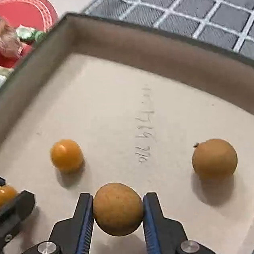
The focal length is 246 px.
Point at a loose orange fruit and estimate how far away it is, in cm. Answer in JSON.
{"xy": [66, 156], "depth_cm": 15.6}
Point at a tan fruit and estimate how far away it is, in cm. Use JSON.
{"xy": [118, 213], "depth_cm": 10.5}
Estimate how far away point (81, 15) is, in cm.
19.6
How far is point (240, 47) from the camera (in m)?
0.18
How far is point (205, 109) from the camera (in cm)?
16.4
